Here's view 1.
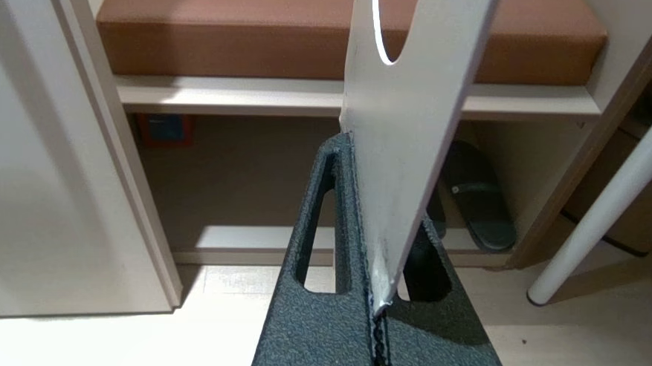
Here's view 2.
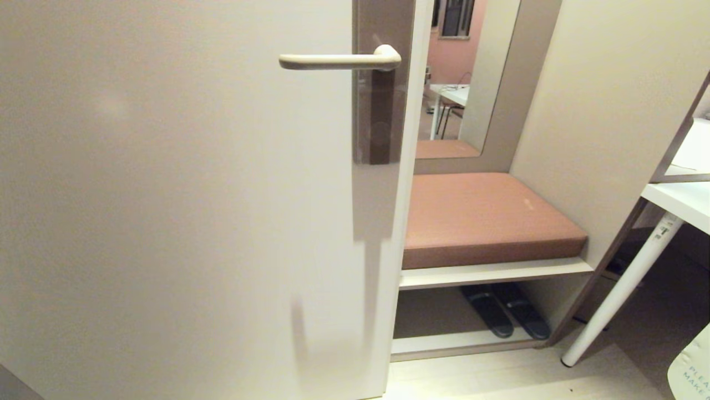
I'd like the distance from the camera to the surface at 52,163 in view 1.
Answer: 58.1 cm.
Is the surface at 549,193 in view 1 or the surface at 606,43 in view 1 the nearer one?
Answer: The surface at 606,43 in view 1.
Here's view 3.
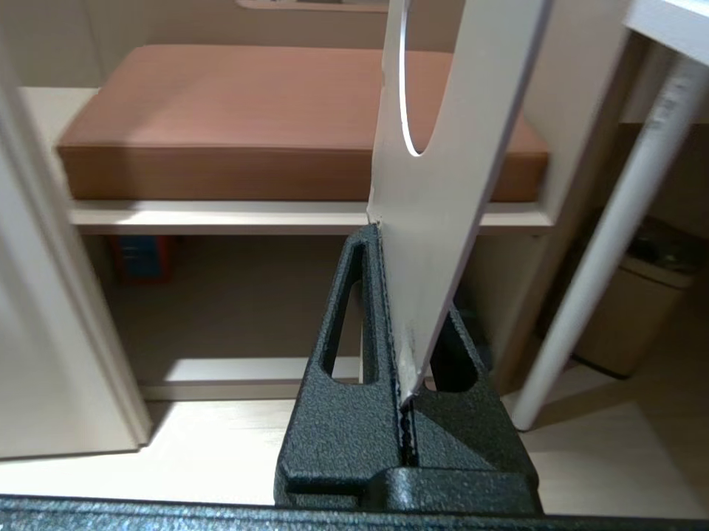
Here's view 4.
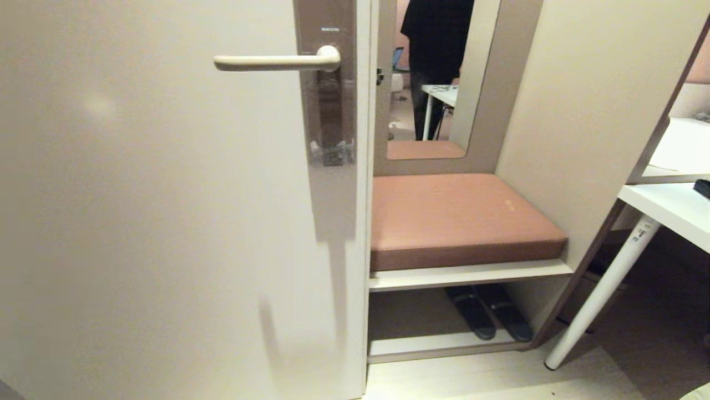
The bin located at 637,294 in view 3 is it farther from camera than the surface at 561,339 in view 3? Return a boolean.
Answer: True
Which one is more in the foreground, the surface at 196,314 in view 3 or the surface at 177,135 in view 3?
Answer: The surface at 177,135 in view 3.
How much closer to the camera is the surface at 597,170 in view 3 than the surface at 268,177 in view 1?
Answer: 39.5 cm.
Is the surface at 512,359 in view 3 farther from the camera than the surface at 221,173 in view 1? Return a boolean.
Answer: False
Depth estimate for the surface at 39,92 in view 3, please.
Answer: 97.5 cm.
